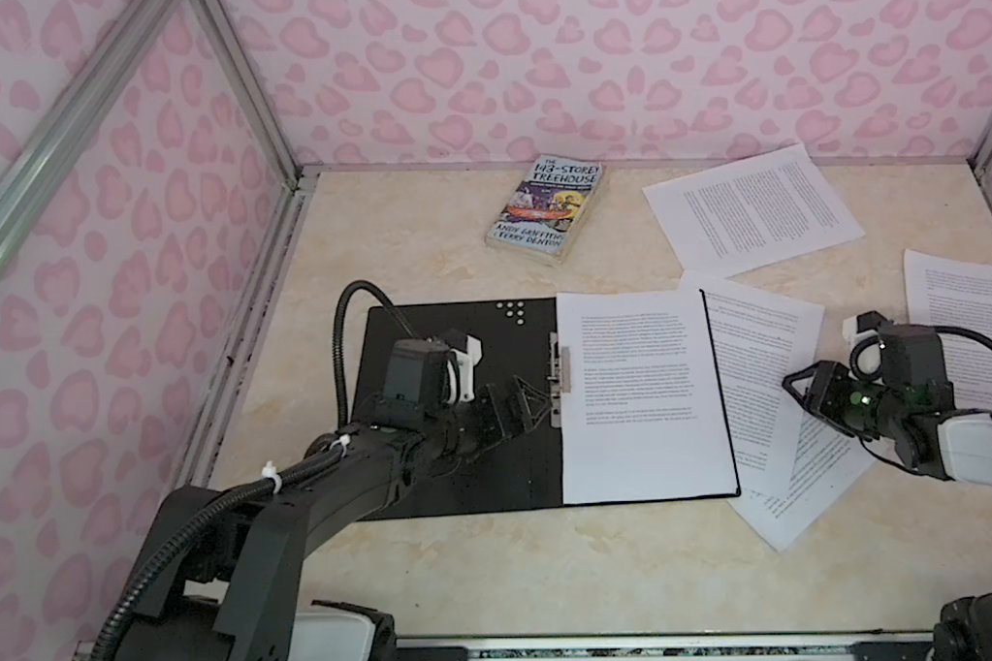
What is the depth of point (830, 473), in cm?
89.3
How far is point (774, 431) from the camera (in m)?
0.929
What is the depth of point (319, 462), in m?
0.576
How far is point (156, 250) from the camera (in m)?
0.933
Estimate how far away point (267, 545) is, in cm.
44.8
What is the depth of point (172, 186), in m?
0.961
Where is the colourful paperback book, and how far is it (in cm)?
(541, 213), 113.3 cm
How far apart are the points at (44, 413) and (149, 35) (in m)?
0.431
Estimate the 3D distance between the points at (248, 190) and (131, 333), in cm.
34.2
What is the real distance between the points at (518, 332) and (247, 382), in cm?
37.5
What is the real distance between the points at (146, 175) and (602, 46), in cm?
63.9
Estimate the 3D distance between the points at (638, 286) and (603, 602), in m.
0.432
